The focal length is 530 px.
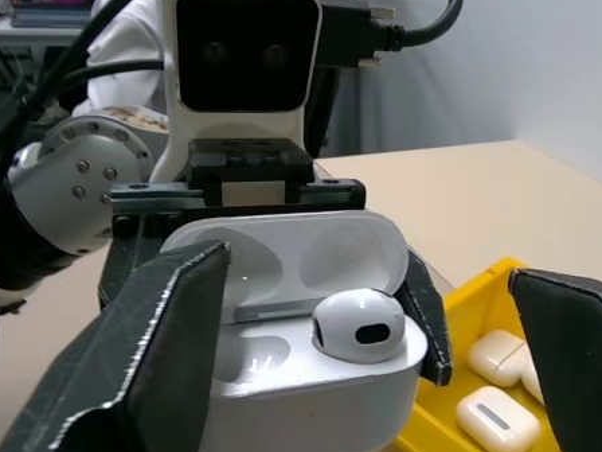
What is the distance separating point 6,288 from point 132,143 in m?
0.10

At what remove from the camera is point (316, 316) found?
11.3 cm

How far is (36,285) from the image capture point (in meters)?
0.28

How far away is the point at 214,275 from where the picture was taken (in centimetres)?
8.9

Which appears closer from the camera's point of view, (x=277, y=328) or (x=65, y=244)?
(x=277, y=328)

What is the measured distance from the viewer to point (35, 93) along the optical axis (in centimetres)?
20.9

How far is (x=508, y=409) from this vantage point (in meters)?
0.33

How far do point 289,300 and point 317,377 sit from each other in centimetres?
2.4

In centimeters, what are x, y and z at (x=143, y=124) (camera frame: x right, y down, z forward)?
(-6.8, -4.4, 23.5)

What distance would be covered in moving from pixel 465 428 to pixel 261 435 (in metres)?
0.27

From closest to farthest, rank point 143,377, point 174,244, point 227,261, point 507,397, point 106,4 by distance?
point 143,377, point 227,261, point 174,244, point 106,4, point 507,397

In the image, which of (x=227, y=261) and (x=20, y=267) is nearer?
(x=227, y=261)

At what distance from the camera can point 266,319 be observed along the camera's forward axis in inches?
4.88

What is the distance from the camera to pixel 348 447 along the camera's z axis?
114mm

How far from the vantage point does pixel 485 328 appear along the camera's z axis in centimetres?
40.3

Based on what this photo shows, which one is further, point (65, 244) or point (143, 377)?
point (65, 244)

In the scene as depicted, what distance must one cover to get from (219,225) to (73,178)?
14.7 cm

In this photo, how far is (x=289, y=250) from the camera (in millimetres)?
126

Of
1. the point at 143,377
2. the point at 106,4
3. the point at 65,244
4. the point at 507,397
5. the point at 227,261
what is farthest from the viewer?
the point at 507,397

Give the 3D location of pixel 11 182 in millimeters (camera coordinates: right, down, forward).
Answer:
(-131, -20, 247)

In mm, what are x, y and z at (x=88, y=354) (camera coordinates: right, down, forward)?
(-25, 15, 63)

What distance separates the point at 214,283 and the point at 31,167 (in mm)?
190

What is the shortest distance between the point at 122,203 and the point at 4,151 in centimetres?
11.5
